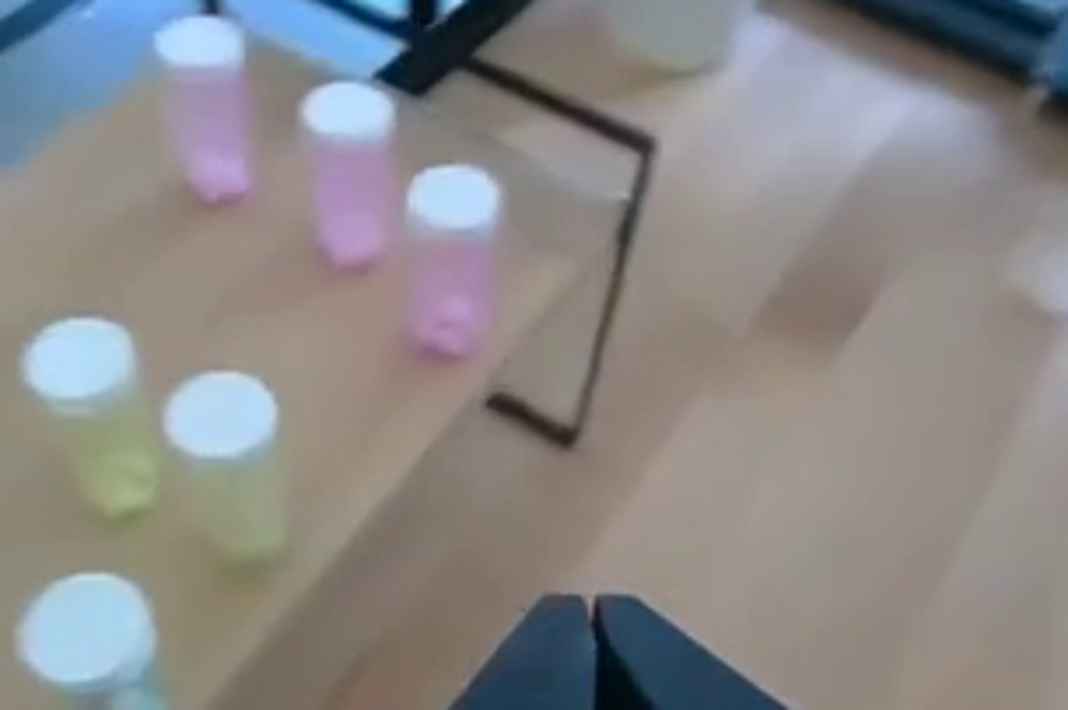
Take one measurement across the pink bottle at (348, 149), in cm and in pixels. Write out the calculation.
Physical span ≈ 6.3 cm
Edge pixels: (348, 82), (348, 267)
Apparent span = 267 − 82 = 185 px
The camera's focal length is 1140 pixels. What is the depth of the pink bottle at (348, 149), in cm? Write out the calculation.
Distance = focal length × physical span / apparent span = 1140 × 6.3 / 185 = 38.8 cm
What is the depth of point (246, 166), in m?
0.41
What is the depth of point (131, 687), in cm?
25.9
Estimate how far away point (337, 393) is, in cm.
36.2
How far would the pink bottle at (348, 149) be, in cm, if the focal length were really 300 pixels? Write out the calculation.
Distance = focal length × physical span / apparent span = 300 × 6.3 / 185 = 10.2 cm
